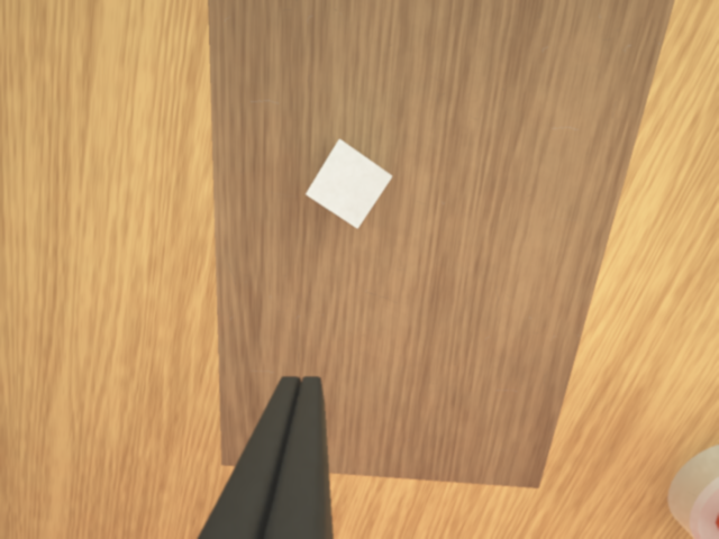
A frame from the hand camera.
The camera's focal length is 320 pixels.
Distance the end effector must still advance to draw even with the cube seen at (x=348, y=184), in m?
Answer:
Roughly 0.093 m.
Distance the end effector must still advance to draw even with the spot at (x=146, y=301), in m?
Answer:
Roughly 0.094 m.
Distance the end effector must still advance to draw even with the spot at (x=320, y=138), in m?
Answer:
Roughly 0.132 m.
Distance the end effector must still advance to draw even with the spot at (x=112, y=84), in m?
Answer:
Roughly 0.141 m.
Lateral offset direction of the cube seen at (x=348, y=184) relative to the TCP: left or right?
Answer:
Right.
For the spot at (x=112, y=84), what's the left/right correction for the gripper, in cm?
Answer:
Left 12.4 cm.
